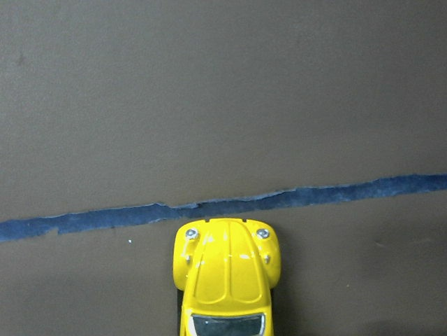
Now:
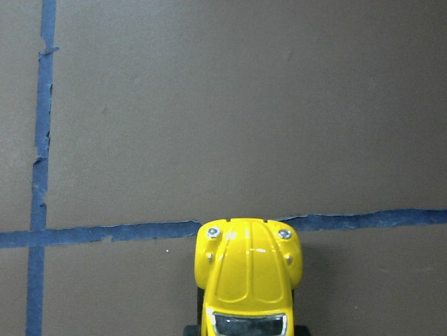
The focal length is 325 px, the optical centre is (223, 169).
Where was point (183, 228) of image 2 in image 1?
[147, 213]
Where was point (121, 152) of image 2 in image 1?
[53, 120]
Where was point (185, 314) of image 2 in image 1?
[158, 308]
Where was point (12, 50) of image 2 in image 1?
out of view
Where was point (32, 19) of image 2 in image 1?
out of view
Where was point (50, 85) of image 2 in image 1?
out of view
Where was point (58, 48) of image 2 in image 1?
out of view
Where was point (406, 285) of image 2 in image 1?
[402, 258]
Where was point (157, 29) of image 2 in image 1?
out of view
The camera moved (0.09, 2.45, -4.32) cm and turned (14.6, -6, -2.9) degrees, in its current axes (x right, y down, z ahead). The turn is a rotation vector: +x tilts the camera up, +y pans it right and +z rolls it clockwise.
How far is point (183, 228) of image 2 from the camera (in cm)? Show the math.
Match in image 1: (147, 213)
Lens distortion: small
Without the rotation = (147, 213) rotated by (-14.6, 6, 2.9) degrees = (174, 297)
Shift in y = 297 - 228 = 69 px
Pixels from centre = 297 - 169 = 128 px
Depth = (focal length * move down - pixels from centre * move ahead) / shift = (325 * 2.45 - 128 * (-4.32)) / 69 = (796.25 - (-552.96)) / 69 = 1349.21 / 69 = 19.6 cm
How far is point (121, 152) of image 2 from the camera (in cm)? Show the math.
Match in image 1: (53, 120)
Lens distortion: small
Without the rotation = (53, 120) rotated by (-14.6, 6, 2.9) degrees = (96, 196)
Shift in y = 196 - 152 = 44 px
Pixels from centre = 196 - 169 = 27 px
Depth = (focal length * move down - pixels from centre * move ahead) / shift = (325 * 2.45 - 27 * (-4.32)) / 44 = (796.25 - (-116.64)) / 44 = 912.89 / 44 = 20.7 cm
